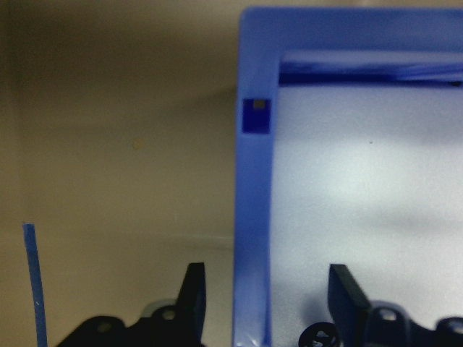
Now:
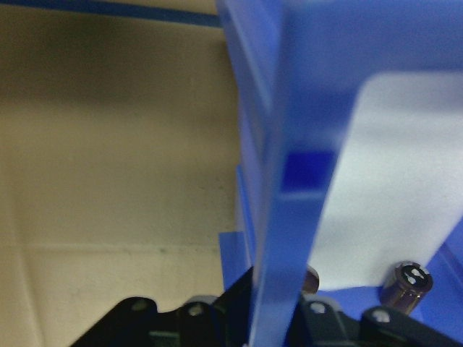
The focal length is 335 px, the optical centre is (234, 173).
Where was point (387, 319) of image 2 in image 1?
on the gripper
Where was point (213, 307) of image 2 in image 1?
on the gripper
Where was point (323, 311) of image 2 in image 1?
on the gripper
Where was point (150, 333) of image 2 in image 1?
on the gripper
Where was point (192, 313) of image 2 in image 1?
on the gripper
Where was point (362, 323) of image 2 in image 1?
on the gripper
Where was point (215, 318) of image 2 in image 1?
on the gripper
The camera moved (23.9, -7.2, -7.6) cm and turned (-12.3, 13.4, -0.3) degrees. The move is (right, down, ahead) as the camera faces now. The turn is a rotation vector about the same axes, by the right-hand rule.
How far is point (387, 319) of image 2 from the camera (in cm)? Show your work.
Same point in image 1: it moves with the camera, so can't triangulate
Estimated depth ≈ 10.4 cm
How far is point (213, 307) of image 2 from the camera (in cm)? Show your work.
Same point in image 1: it moves with the camera, so can't triangulate
Estimated depth ≈ 11.3 cm
